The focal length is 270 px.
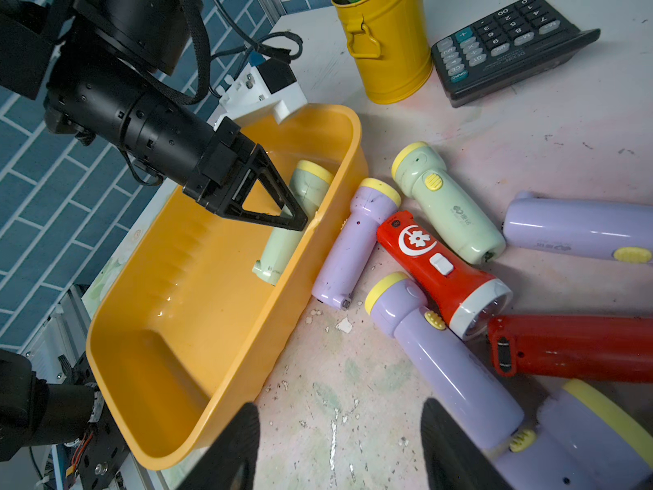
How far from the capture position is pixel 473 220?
0.715 ft

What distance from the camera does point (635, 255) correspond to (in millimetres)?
174

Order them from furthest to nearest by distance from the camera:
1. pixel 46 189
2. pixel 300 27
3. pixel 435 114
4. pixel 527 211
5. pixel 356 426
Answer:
pixel 300 27 > pixel 46 189 > pixel 435 114 > pixel 356 426 > pixel 527 211

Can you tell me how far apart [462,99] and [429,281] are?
0.668 ft

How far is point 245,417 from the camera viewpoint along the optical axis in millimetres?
83

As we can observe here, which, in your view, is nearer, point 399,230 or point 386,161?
point 399,230

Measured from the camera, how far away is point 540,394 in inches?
7.21

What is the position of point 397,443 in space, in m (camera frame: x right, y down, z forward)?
(0.055, 0.144, 0.209)

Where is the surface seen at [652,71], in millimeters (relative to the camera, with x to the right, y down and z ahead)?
(288, -143, 241)

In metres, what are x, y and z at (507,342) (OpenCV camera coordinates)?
(0.118, 0.059, 0.174)

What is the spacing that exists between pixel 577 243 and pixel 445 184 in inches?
3.97

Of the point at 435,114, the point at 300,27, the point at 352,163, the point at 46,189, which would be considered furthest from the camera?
the point at 300,27

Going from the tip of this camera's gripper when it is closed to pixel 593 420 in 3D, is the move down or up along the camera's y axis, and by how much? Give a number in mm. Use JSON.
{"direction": "down", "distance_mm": 33}

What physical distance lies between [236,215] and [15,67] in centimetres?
14.8

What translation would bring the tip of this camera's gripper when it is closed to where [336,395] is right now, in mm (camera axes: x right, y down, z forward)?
(7, 73, 151)

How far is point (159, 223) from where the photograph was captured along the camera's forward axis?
36.7 centimetres

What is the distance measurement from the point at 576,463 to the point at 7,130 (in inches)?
29.87

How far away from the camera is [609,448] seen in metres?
0.132

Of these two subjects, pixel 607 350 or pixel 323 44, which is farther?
pixel 323 44

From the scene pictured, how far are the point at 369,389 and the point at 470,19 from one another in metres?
0.441

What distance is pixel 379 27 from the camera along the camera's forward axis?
0.294 metres

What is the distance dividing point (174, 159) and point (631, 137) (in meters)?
0.373

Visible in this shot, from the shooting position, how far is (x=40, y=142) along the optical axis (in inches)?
18.85

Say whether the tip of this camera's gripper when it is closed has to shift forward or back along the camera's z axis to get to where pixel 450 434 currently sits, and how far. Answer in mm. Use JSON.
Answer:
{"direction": "back", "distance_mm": 20}

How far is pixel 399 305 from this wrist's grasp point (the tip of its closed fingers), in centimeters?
12.8

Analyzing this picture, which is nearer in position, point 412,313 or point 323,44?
point 412,313

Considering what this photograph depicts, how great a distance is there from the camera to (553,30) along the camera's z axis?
273mm
